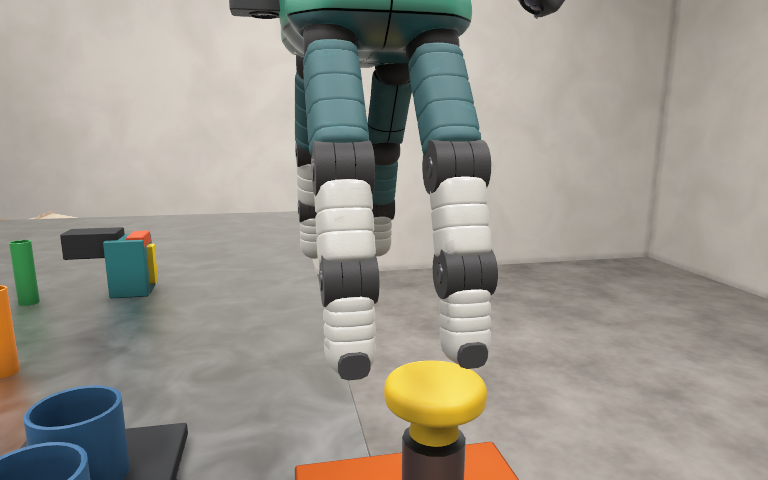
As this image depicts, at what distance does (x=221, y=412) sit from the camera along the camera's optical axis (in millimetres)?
396

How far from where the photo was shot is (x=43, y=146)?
127.00 inches

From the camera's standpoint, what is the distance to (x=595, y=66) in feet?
12.574

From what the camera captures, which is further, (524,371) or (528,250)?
(528,250)

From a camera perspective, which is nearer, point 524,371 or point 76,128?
point 524,371

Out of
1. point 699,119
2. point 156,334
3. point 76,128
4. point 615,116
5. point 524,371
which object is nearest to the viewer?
point 156,334

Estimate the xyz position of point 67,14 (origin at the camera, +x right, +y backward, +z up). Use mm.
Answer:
(-1852, -3108, 1320)

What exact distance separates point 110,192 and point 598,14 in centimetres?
351.8

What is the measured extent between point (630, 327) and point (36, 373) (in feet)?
9.254

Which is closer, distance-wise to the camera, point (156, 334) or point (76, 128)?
point (156, 334)

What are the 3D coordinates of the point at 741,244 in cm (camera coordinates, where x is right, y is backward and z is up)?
(228.4, -339.2, -2.9)

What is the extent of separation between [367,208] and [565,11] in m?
4.086

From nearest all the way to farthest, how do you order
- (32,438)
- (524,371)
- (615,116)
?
(32,438) → (524,371) → (615,116)

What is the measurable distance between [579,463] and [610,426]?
0.277 meters

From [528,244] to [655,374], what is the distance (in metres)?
1.855

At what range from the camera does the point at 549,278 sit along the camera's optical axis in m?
3.647

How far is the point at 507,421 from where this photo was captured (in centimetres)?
188.8

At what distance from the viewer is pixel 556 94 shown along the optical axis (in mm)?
3817

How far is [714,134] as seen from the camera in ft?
11.693

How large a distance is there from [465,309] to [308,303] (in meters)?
0.494

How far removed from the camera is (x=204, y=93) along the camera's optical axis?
334.6 cm

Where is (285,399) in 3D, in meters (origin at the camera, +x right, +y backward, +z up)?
(-0.077, -0.415, -0.125)

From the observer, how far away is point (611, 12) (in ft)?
12.376
